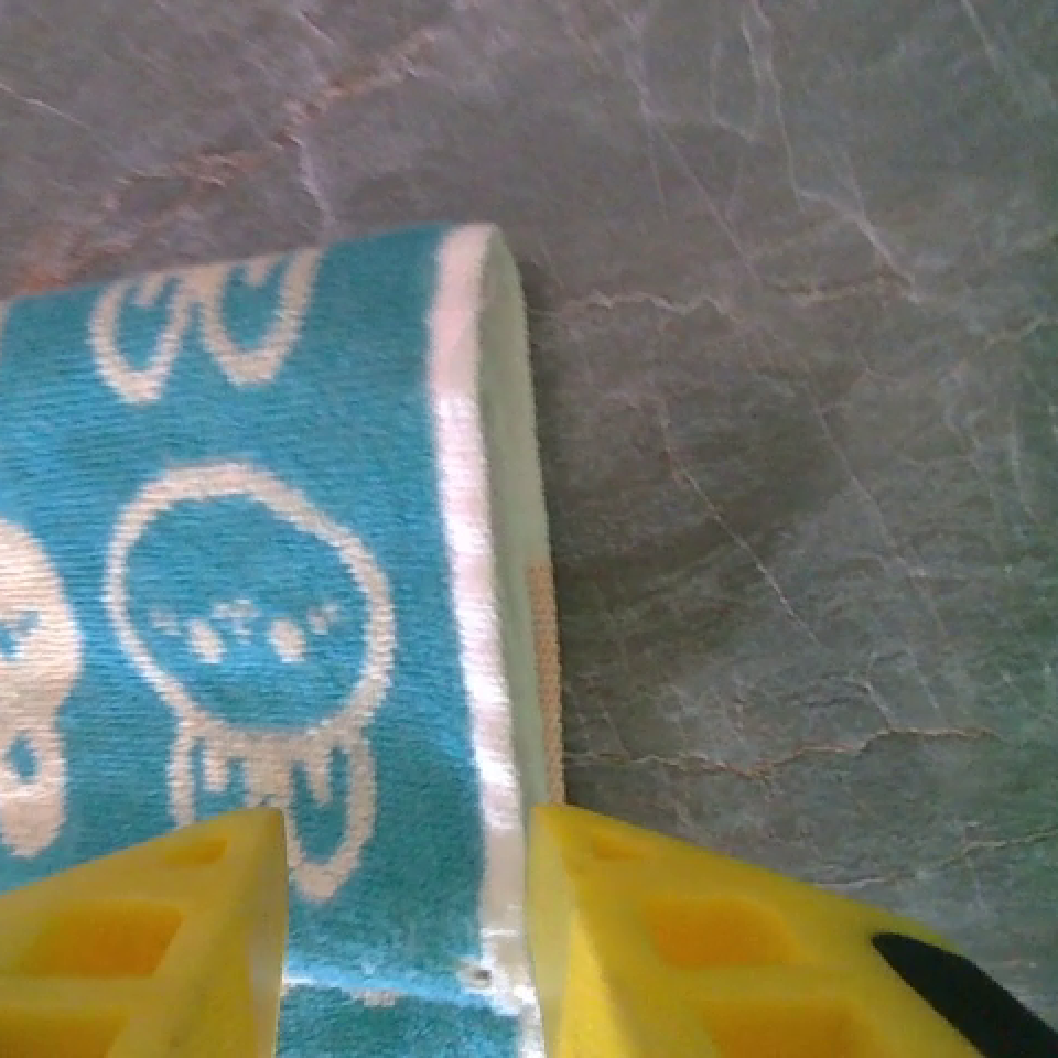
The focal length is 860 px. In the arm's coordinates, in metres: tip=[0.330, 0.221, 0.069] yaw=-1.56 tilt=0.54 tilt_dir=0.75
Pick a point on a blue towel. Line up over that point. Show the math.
Blue towel: at (73, 574)
Going straight down, the gripper lands at: (474, 771)
Error right in the image ≈ -0.070 m
Error up in the image ≈ 0.023 m
Image right, in the arm's axes = (cos(yaw), sin(yaw)) = (cos(-1.56), sin(-1.56)) = (0.011, -1.000)
Image up, in the arm's axes = (-sin(yaw), cos(yaw)) = (1.000, 0.011)
Move = error right × image right + error up × image up = -0.070 × (0.011, -1.000) + 0.023 × (1.000, 0.011) = (0.022, 0.070) m
Goal = tip + move = (0.330, 0.221) + (0.022, 0.070) = (0.352, 0.291) m
Distance to move = √(0.022² + 0.070²) = 0.073 m
Lined up to begin with (within 0.02 m)? 0.073 ≥ 0.02, so no
